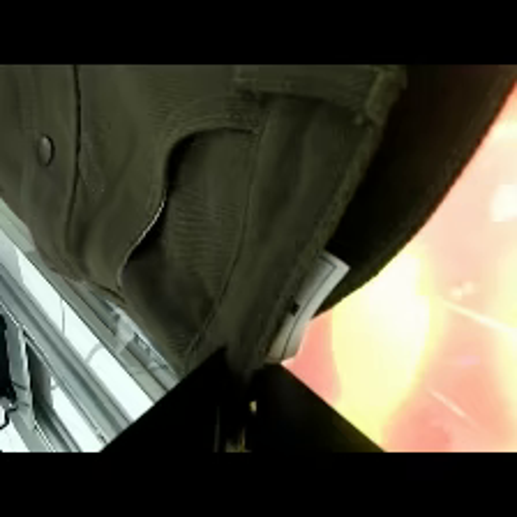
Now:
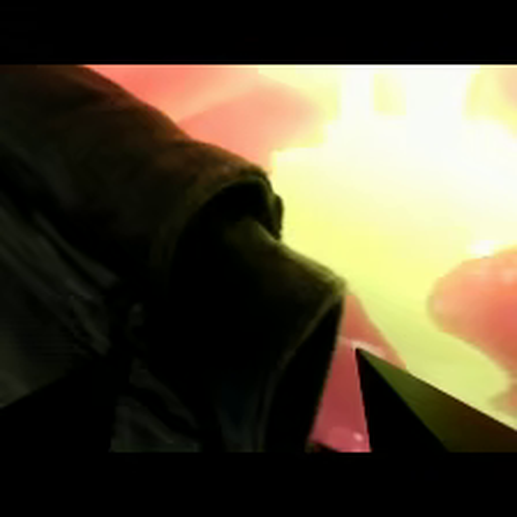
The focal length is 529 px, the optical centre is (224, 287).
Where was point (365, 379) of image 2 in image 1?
on the gripper
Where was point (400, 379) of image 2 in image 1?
on the gripper
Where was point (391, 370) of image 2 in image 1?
on the gripper
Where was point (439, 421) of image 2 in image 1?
on the gripper
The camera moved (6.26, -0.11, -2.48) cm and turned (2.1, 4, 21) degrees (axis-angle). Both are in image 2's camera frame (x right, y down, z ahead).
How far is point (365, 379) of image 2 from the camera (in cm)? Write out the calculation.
Same point in image 1: it moves with the camera, so can't triangulate
Depth ≈ 15.4 cm
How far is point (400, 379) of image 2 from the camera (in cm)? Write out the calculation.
Same point in image 1: it moves with the camera, so can't triangulate
Depth ≈ 14.0 cm
